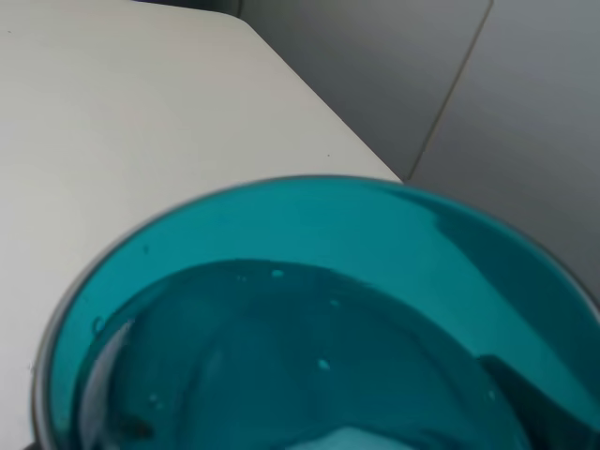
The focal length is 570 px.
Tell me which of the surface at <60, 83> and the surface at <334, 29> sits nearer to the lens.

The surface at <60, 83>, I think.

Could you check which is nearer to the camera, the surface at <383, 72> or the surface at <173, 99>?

The surface at <173, 99>, by the look of it.

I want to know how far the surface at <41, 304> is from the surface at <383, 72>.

Around 423 millimeters, point to point.

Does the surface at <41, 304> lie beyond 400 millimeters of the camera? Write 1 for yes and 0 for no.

0

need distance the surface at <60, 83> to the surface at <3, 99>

Somewhere around 45 millimeters.

